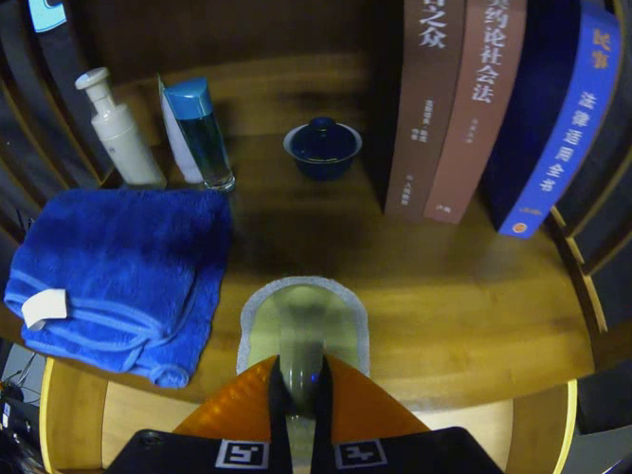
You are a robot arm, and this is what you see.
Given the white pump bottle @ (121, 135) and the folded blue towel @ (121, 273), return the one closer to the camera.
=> the folded blue towel
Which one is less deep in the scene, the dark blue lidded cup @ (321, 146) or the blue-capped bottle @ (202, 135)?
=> the blue-capped bottle
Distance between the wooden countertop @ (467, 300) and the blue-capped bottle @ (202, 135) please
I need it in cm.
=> 28 centimeters
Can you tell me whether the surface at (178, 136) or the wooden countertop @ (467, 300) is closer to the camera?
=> the wooden countertop @ (467, 300)
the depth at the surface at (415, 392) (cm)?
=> 19 centimeters
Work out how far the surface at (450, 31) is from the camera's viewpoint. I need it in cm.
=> 13 centimeters
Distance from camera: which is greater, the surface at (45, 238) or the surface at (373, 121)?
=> the surface at (373, 121)
